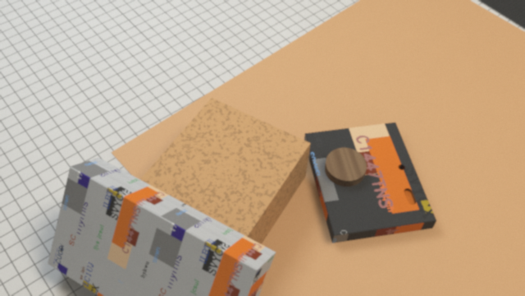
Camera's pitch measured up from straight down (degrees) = 38
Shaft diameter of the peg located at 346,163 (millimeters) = 30
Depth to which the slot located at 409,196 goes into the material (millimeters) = 3
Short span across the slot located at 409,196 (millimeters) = 6
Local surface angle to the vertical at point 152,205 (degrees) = 54
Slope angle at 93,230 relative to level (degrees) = 54
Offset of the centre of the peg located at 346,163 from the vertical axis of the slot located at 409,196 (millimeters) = 51
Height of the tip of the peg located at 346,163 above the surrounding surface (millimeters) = 8
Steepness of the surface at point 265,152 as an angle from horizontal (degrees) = 0
